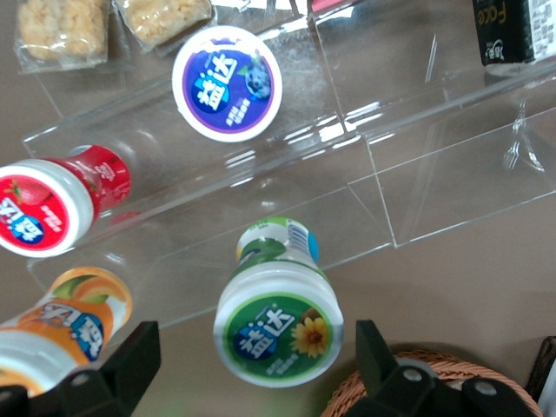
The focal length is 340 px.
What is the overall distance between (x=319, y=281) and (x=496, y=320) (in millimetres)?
387

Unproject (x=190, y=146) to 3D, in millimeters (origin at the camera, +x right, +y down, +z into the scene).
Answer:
(-93, -64, 339)

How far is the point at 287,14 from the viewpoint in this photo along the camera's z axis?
0.980 feet

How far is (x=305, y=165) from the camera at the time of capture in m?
0.35

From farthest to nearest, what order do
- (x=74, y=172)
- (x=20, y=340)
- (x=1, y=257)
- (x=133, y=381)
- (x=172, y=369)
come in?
(x=172, y=369), (x=1, y=257), (x=74, y=172), (x=20, y=340), (x=133, y=381)

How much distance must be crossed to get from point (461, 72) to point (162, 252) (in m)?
0.36

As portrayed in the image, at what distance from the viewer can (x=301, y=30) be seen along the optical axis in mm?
305

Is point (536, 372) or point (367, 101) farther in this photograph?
point (536, 372)

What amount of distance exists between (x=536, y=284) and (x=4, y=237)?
0.52m

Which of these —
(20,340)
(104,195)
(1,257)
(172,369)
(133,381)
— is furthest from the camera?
(172,369)

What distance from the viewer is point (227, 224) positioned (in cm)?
36.3

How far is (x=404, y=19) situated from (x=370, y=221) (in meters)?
0.20

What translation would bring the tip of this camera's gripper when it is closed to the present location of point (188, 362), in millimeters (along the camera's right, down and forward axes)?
(-110, 144, 272)

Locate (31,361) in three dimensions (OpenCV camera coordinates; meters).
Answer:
(-0.107, 0.066, 0.142)

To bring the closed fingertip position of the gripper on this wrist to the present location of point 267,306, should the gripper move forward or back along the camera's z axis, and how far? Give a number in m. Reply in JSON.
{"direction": "back", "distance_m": 0.020}

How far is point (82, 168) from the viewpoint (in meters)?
0.21

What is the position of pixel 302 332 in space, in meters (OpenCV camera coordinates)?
(0.009, 0.051, 0.138)

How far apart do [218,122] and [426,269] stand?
0.32 m

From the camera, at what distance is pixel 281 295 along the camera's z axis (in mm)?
135

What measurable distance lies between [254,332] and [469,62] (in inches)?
12.84

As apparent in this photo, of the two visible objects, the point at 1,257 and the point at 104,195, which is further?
the point at 1,257

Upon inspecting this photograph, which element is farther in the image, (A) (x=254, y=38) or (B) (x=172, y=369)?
(B) (x=172, y=369)

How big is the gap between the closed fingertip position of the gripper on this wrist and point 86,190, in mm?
130

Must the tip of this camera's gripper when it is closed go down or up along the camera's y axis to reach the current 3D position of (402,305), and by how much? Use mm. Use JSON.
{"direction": "down", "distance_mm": 64}

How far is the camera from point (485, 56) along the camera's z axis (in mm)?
226

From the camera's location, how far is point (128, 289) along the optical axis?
0.720ft

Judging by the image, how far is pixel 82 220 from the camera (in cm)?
19.0
